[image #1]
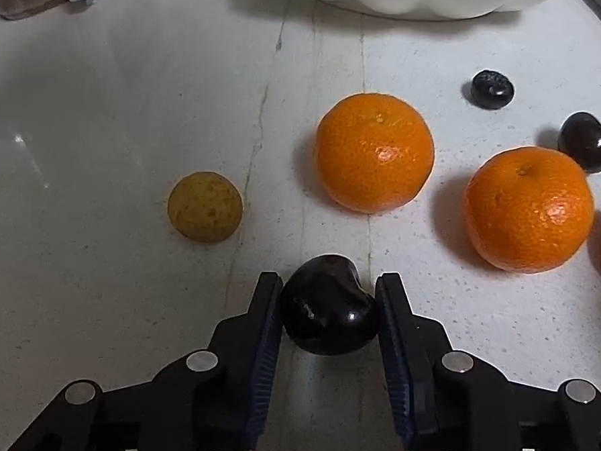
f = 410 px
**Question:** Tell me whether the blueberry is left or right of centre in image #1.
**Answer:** right

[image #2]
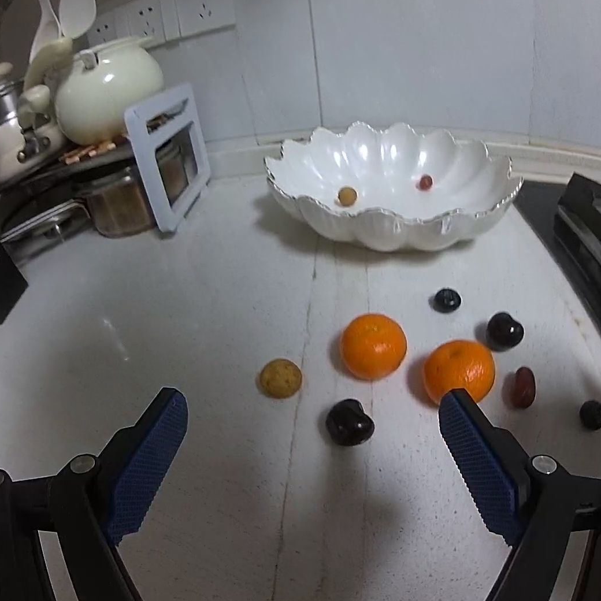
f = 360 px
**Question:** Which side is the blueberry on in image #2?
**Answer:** right

